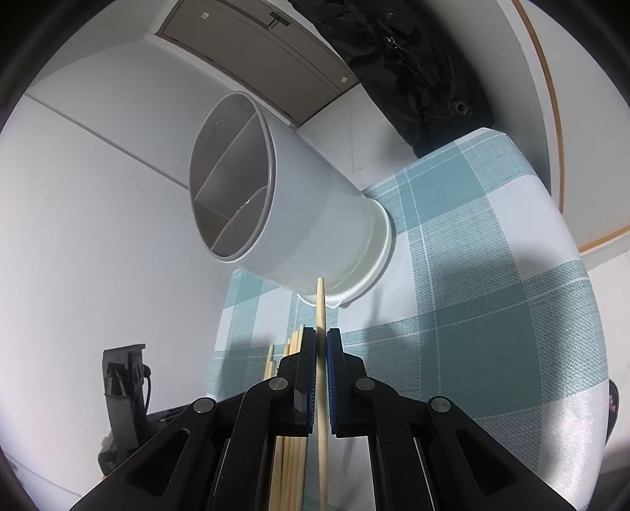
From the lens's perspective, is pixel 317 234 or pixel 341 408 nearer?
pixel 341 408

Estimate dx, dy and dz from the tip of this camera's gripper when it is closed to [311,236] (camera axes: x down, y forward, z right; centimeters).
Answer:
(-6.0, 2.4, -0.8)

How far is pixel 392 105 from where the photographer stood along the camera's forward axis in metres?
0.269

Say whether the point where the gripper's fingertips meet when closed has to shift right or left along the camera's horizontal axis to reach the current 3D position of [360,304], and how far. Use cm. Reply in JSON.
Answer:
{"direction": "right", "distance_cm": 3.1}

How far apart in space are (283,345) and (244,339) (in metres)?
0.089

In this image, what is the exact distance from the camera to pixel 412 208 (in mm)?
199

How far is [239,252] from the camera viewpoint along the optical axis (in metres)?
0.149

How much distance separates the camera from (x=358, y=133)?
4.079 ft

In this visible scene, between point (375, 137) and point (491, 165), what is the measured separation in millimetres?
1138

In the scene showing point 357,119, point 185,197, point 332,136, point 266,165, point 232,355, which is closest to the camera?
point 266,165

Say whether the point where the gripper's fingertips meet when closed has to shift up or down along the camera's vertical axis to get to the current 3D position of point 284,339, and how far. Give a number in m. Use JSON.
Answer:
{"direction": "down", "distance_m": 0.034}

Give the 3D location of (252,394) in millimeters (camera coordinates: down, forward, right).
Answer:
(39, 68, -22)

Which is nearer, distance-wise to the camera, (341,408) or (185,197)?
(341,408)

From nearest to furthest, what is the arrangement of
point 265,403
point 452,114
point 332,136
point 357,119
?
point 265,403 < point 452,114 < point 357,119 < point 332,136

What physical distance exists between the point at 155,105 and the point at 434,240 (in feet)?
6.469

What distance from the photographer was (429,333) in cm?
14.4

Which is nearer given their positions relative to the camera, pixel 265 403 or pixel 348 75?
pixel 265 403

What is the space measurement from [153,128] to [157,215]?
68.6 centimetres

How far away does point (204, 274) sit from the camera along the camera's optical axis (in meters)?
1.163

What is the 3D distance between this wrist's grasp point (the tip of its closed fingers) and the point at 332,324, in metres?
0.082

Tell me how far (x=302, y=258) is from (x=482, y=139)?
19.7 cm

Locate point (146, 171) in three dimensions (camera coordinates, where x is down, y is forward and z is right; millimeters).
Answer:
(-575, 1010, -990)

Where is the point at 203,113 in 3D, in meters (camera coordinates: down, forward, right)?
(-1.264, 1.431, -0.932)

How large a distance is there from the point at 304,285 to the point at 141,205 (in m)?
1.260

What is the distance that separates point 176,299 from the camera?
3.317 feet

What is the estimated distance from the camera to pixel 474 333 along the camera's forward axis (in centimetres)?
12.1

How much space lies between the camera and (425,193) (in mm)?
194
